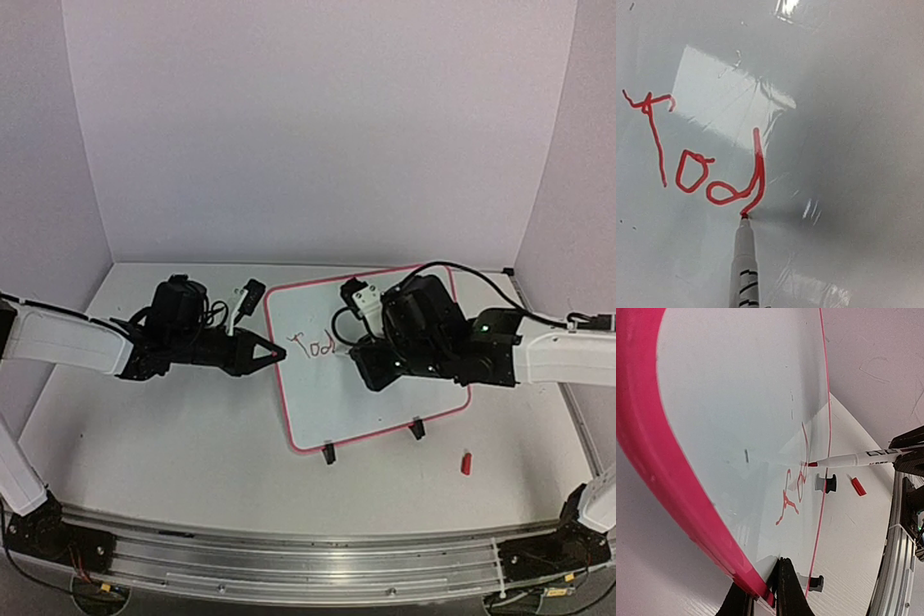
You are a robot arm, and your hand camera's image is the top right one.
Who's farther from the camera here, the marker near (745, 269) or the surface at (625, 67)? Answer in JSON. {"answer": "surface at (625, 67)"}
How much distance separates the camera from the surface at (913, 292) in inches? Round it. Answer in JSON. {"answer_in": 6}
Find the distance between the surface at (812, 218) and the camera. Use inches. Round it. Answer in JSON. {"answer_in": 6}
How far apart are the marker near (745, 269) and the tilted whiteboard near (877, 123) in real space, point to point in inches? Round it. Answer in JSON. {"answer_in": 3}
From the camera, how far is the surface at (671, 274) in inches? Round it. Answer in JSON. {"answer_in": 7}
Could you work out the distance between the surface at (842, 234) and the surface at (671, 274) in inches? Round it. Answer in JSON. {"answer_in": 4}
